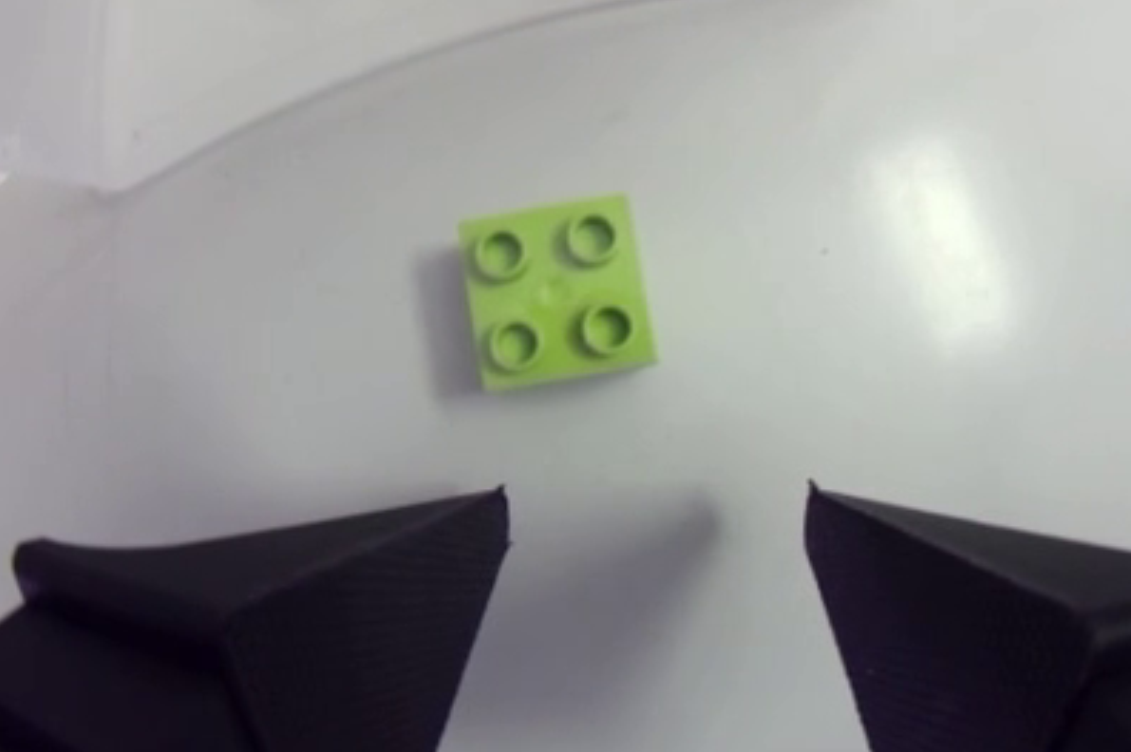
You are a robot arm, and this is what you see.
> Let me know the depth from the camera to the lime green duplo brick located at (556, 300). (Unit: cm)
11.0 cm.
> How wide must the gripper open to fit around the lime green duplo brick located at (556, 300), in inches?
1.2 in.
